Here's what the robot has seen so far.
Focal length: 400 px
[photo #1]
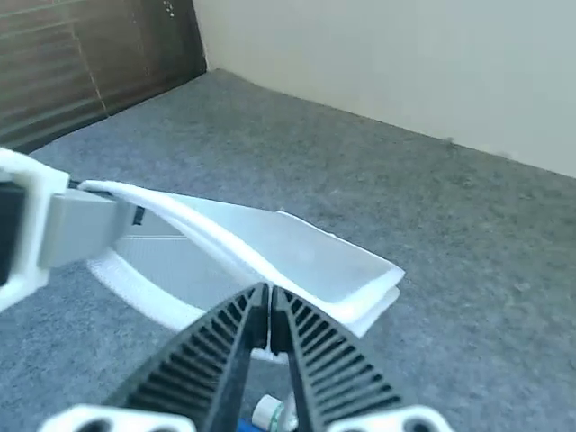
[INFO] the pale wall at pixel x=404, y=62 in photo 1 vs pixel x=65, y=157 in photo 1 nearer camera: The pale wall at pixel x=404, y=62 in photo 1
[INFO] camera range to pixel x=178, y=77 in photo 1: 72.8 cm
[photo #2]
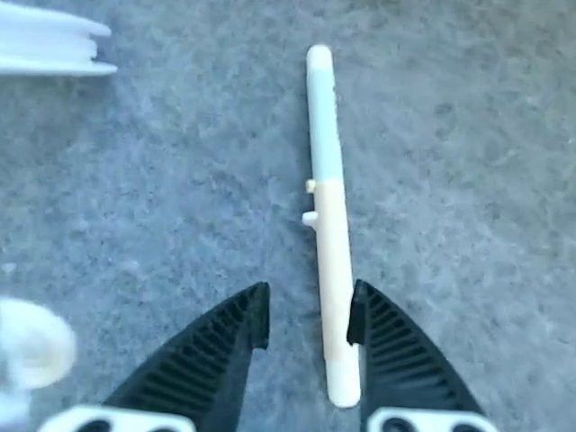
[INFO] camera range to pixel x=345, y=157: 16.9 cm
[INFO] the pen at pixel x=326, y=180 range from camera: 15.8 cm
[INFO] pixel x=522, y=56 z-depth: 18.0 cm
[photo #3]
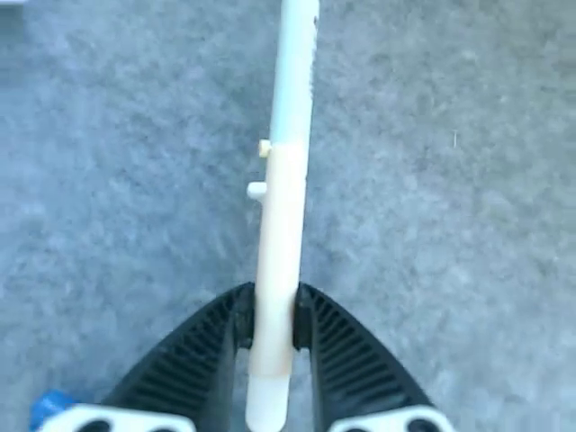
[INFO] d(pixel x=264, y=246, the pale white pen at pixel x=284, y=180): 2.1 cm
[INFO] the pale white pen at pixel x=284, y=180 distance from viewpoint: 12.4 cm
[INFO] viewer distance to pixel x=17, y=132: 15.6 cm
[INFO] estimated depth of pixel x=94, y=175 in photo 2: 17.0 cm
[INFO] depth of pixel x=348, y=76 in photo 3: 16.6 cm
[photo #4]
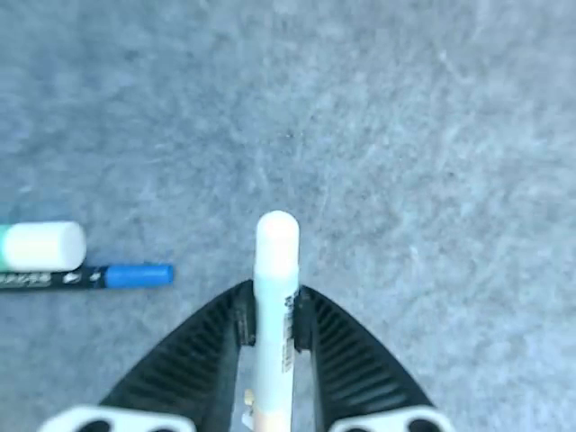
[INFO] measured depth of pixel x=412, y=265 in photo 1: 34.7 cm
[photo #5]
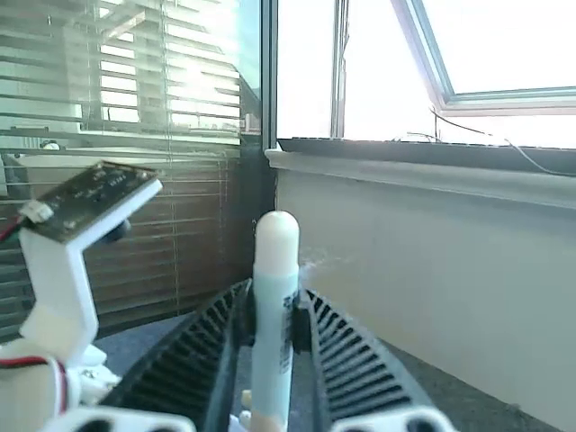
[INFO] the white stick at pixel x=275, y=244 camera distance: 11.9 cm
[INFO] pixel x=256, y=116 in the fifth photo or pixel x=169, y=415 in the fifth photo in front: Pixel x=169, y=415 in the fifth photo
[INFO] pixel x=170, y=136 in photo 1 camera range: 55.7 cm
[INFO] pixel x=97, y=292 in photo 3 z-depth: 14.8 cm
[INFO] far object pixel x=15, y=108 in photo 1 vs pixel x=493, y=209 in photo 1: Pixel x=15, y=108 in photo 1
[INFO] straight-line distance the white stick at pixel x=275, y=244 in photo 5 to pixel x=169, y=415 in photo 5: 5.4 cm
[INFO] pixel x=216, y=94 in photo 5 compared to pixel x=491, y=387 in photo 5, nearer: Pixel x=491, y=387 in photo 5
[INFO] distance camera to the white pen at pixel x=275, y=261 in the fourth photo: 12.1 cm
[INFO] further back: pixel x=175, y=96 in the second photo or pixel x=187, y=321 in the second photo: Pixel x=175, y=96 in the second photo
